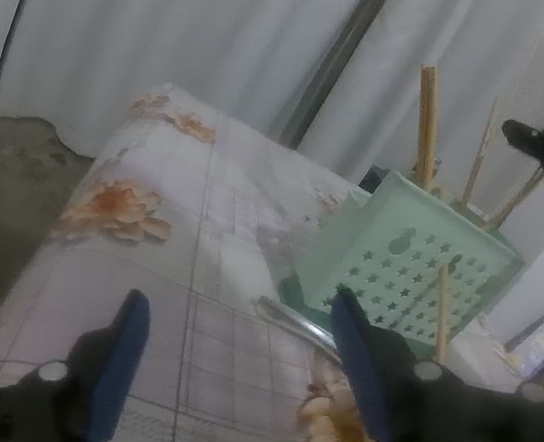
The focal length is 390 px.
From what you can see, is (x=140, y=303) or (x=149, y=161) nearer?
(x=140, y=303)

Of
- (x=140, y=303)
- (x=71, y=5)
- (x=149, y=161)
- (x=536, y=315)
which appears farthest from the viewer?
(x=536, y=315)

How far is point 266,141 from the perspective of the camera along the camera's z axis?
66.6cm

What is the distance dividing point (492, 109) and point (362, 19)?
27.47 inches

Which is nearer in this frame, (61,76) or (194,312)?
(194,312)

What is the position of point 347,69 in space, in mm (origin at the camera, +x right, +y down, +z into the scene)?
(227, -441, 1063)

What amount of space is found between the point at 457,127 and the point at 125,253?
1.435m

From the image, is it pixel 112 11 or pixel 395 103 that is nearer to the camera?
pixel 112 11

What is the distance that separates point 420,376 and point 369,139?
1.204 m

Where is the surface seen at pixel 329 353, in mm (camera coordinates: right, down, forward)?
(45, 101, 283)

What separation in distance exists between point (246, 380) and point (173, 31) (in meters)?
1.054

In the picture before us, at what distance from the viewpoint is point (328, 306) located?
11.38 inches

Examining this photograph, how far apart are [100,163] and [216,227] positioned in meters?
0.151

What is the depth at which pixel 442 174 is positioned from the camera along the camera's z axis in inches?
57.43

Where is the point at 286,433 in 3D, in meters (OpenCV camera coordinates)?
(0.010, 0.125, 0.204)

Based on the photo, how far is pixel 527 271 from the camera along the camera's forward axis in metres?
1.299

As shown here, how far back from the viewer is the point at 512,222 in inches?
56.62

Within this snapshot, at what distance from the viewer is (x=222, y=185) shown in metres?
0.428

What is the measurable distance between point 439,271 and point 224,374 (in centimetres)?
18.0

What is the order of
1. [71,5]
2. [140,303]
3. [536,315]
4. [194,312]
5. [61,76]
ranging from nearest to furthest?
1. [140,303]
2. [194,312]
3. [71,5]
4. [61,76]
5. [536,315]

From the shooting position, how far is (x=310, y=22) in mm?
1035

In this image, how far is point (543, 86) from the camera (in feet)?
4.138

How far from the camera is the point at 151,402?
17.3 centimetres
